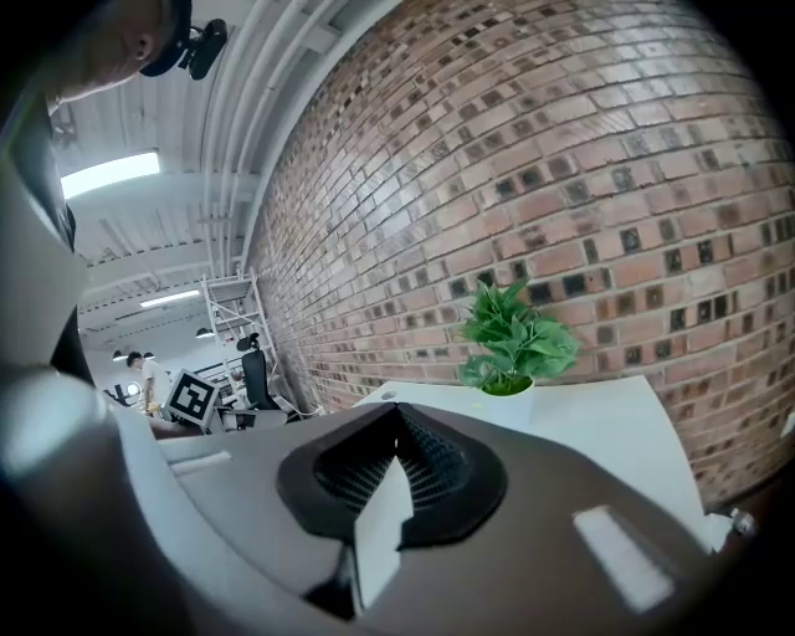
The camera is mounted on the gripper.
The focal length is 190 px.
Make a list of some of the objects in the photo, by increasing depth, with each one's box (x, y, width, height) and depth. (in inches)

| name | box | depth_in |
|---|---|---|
| green potted plant | [461, 281, 119, 115] | 10.9 |
| black office chair | [236, 333, 45, 77] | 56.4 |

